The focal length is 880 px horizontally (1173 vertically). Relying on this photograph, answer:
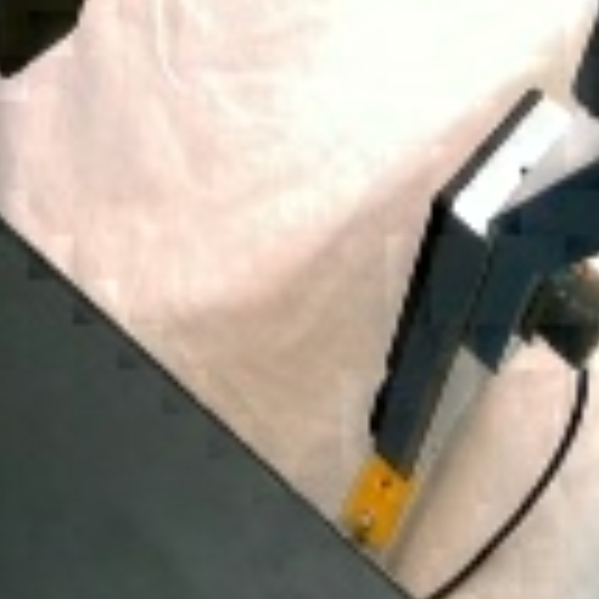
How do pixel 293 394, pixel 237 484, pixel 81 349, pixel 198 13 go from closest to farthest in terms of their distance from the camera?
pixel 237 484, pixel 81 349, pixel 293 394, pixel 198 13

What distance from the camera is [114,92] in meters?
0.749

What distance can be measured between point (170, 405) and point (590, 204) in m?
0.477

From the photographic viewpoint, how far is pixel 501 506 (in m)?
0.601

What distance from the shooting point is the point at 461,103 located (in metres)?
0.636

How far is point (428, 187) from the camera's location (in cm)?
62.3

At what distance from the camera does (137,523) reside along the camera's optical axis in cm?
50.8

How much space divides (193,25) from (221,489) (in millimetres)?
340

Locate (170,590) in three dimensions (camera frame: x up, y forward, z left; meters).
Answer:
(-0.124, 0.486, 0.073)

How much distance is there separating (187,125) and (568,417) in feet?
1.092

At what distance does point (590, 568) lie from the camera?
0.571 metres

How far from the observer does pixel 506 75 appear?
630 millimetres

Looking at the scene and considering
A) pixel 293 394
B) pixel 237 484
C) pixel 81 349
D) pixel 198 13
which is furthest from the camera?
pixel 198 13

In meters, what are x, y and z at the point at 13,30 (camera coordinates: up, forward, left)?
(0.034, 0.144, 0.048)

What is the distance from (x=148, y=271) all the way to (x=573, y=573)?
343mm

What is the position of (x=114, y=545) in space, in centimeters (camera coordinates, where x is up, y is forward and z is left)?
(-10.8, 49.8, 10.8)

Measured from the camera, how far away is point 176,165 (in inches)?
28.07

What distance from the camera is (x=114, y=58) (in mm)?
758

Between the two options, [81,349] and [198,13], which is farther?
[198,13]

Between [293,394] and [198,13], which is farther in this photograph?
[198,13]

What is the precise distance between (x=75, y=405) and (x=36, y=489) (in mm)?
56

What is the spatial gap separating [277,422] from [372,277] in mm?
102

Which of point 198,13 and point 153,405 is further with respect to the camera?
point 198,13
